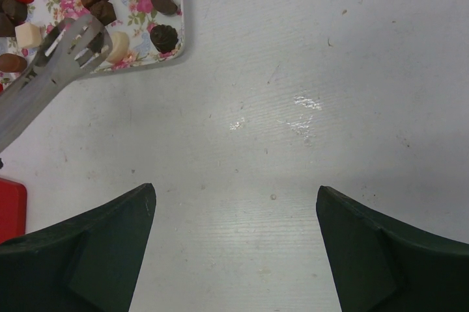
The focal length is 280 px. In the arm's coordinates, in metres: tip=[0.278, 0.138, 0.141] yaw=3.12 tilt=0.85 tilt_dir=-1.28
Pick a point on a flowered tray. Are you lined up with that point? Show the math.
Flowered tray: at (138, 17)
Where the gripper would land if lowered vertically: (283, 164)
Offset right in the image ~ -0.167 m
Offset up in the image ~ 0.160 m
Image right, in the arm's axes = (cos(yaw), sin(yaw)) = (cos(3.12), sin(3.12)) = (-1.000, 0.022)
Image up, in the arm's axes = (-sin(yaw), cos(yaw)) = (-0.022, -1.000)
Move = offset right * image right + offset up * image up = -0.167 * (-1.000, 0.022) + 0.160 * (-0.022, -1.000) = (0.163, -0.164) m
New position = tip + move = (0.278, 0.138) + (0.163, -0.164) = (0.441, -0.026) m
Distance to move = sqrt(0.163**2 + (-0.164)**2) = 0.231 m
Lined up (within 0.02 m)? 0.231 >= 0.02, so no
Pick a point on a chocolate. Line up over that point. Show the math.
Chocolate: at (163, 34)
Where the gripper would land if lowered vertically: (283, 164)
Offset right in the image ~ -0.127 m
Offset up in the image ~ 0.134 m
Image right, in the arm's axes = (cos(yaw), sin(yaw)) = (cos(3.12), sin(3.12)) = (-1.000, 0.022)
Image up, in the arm's axes = (-sin(yaw), cos(yaw)) = (-0.022, -1.000)
Move = offset right * image right + offset up * image up = -0.127 * (-1.000, 0.022) + 0.134 * (-0.022, -1.000) = (0.124, -0.137) m
New position = tip + move = (0.278, 0.138) + (0.124, -0.137) = (0.402, 0.001) m
Distance to move = sqrt(0.124**2 + (-0.137)**2) = 0.185 m
Lined up to begin with (within 0.02 m)? 0.185 >= 0.02, so no
